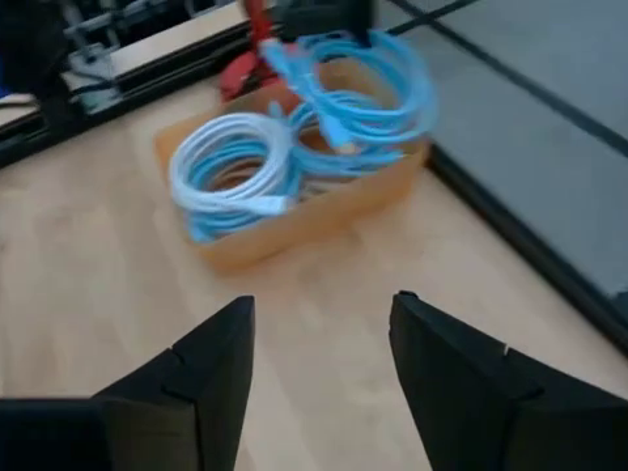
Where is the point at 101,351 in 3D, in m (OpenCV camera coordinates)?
(-0.209, 0.114, 0.397)

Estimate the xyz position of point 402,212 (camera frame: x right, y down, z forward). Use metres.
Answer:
(0.092, -0.024, 0.459)

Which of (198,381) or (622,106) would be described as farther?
(622,106)

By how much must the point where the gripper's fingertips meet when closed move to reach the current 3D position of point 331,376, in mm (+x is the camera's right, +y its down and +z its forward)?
(13, 102, 256)

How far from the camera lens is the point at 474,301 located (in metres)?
0.394

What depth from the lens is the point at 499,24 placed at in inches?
82.97

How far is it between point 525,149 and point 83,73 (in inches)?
58.76

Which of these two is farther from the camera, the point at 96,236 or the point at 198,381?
the point at 96,236

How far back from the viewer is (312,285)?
1.372 feet

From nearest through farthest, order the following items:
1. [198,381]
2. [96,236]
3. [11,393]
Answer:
[198,381] < [11,393] < [96,236]

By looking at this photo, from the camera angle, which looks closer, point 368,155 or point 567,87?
point 368,155

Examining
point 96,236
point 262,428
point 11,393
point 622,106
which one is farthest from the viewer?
point 622,106

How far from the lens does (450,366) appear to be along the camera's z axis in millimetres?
77

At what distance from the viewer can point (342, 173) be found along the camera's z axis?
429 mm

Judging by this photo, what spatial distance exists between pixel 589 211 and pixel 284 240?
134.5 cm

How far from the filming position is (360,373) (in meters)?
0.366

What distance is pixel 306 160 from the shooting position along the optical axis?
17.11 inches

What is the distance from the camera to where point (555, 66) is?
1.865m

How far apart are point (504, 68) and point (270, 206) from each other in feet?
6.106

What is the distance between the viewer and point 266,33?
21.02 inches

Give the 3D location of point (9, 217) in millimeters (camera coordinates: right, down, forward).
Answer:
(-395, -23, 515)

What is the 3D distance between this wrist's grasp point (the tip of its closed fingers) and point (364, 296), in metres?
0.303

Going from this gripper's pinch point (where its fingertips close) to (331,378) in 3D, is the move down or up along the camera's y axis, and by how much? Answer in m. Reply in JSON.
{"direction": "down", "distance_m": 0.104}

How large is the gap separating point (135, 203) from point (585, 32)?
7.268 ft

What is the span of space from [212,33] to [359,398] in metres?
0.635

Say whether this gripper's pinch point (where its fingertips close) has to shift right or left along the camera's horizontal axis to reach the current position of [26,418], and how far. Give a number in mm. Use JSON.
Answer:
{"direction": "left", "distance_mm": 25}

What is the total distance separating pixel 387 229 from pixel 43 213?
42.7 centimetres
